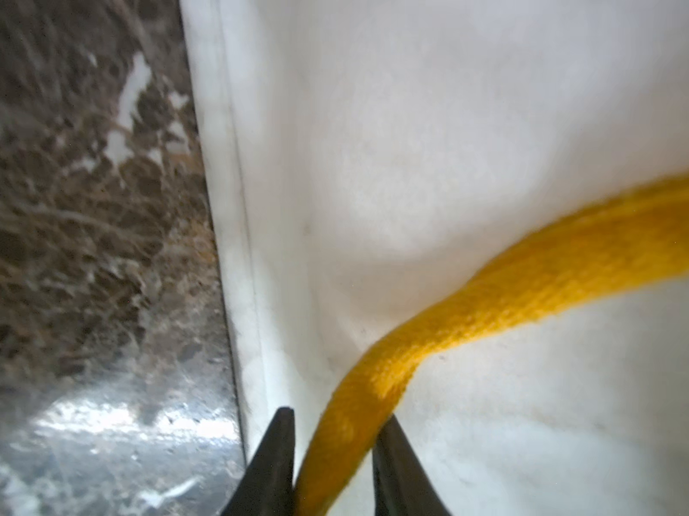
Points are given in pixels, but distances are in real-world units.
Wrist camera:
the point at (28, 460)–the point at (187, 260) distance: 8.2 cm.
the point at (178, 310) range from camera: 12.3 cm.
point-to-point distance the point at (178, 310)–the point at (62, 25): 9.9 cm.
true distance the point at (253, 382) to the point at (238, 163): 10.3 cm.
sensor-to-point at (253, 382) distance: 15.0 cm.
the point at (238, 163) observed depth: 12.8 cm.
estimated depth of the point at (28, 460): 9.6 cm.
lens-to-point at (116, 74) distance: 10.0 cm.
